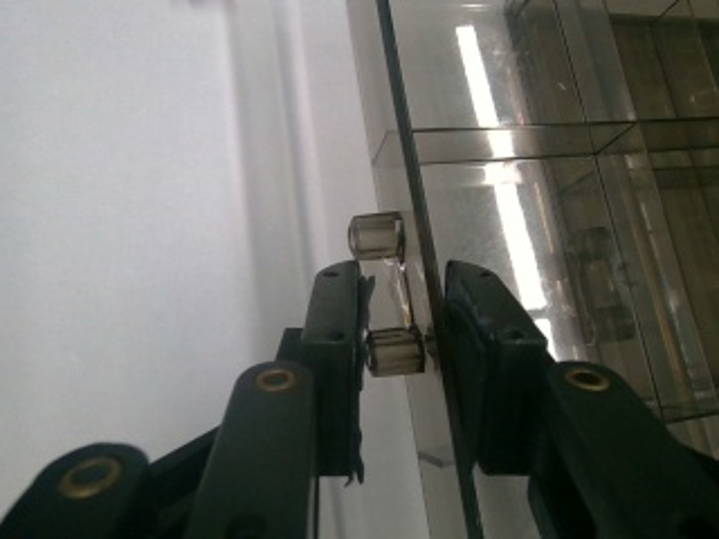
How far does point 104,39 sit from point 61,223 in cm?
6.0

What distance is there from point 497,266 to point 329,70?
0.087 metres

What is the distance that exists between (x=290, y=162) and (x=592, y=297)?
110 mm

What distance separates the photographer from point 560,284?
168 millimetres

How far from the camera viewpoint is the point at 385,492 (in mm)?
136

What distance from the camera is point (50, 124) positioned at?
0.454 ft

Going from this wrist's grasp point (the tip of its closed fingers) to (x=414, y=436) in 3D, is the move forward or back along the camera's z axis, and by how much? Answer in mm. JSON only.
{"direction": "forward", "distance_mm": 27}

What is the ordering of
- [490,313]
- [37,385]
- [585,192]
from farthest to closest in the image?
[585,192], [37,385], [490,313]

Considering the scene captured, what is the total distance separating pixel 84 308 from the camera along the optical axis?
0.128m

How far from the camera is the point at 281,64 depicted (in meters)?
0.162

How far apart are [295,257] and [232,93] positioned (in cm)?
5.7

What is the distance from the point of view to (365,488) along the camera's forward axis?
13.5cm

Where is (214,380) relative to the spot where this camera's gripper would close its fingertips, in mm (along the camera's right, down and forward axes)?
(-48, 24, 20)

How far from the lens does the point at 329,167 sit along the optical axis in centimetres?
15.7

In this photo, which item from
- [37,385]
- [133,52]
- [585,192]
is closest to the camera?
[37,385]

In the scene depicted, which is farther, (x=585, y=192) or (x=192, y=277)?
(x=585, y=192)

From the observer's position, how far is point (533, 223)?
0.171 m

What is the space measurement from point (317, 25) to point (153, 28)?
0.054m

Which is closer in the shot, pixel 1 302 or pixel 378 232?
pixel 378 232

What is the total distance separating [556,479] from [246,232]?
10.7cm

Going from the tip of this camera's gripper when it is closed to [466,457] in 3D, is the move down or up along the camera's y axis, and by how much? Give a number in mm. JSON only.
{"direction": "down", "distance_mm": 23}

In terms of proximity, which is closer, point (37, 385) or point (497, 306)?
point (497, 306)

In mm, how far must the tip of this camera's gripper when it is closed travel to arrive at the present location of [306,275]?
42

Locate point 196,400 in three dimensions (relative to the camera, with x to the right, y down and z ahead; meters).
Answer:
(-0.043, 0.035, 0.130)

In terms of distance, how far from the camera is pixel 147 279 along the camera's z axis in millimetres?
134

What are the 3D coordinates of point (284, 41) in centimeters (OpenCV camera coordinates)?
(-2.5, -7.7, 16.4)

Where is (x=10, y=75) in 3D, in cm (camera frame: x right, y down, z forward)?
(-10.0, -5.6, 13.9)
